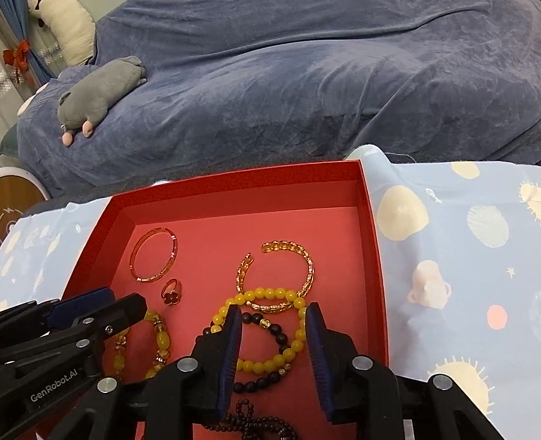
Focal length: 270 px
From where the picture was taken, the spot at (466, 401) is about 48 mm away.
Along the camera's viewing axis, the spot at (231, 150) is 734 mm out.
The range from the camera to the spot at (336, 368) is 73 mm.
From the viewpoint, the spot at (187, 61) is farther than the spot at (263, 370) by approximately 817 mm.
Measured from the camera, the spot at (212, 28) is 866 mm away.
